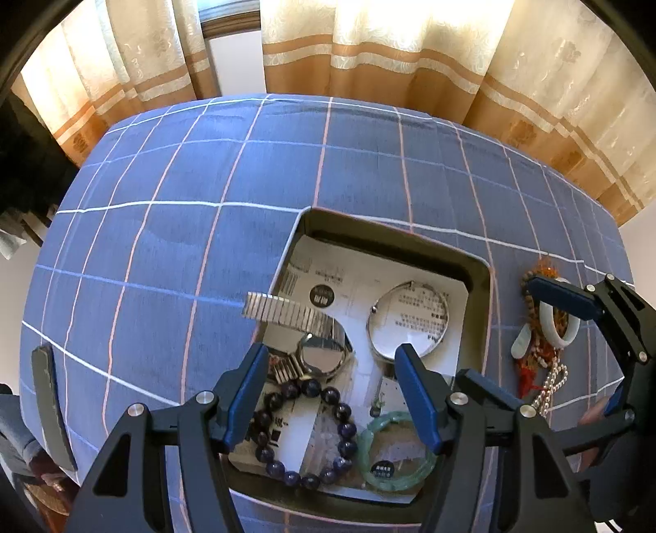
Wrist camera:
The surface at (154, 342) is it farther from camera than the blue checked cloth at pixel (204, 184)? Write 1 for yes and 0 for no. 0
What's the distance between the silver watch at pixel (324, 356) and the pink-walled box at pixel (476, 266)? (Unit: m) The distance is about 0.134 m.
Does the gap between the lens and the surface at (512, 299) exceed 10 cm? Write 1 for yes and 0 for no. 1
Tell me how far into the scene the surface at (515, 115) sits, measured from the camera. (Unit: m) I'd estimate 0.452 m.
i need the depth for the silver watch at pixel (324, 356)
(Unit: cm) 17.5 cm from the camera.
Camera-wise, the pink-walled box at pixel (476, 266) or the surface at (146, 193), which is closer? The pink-walled box at pixel (476, 266), I think.
